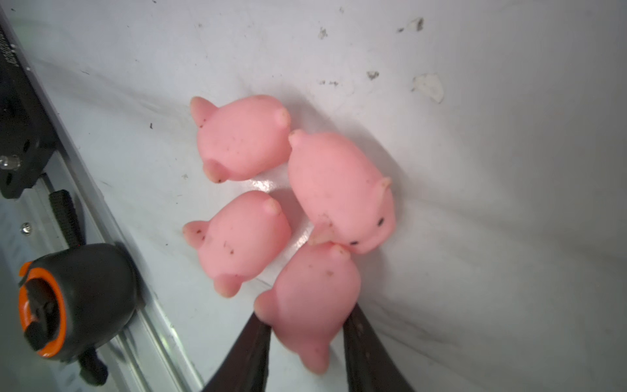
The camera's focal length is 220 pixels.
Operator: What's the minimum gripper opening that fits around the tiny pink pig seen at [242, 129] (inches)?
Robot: about 1.6 inches
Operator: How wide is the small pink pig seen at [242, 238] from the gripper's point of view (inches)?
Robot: about 1.6 inches
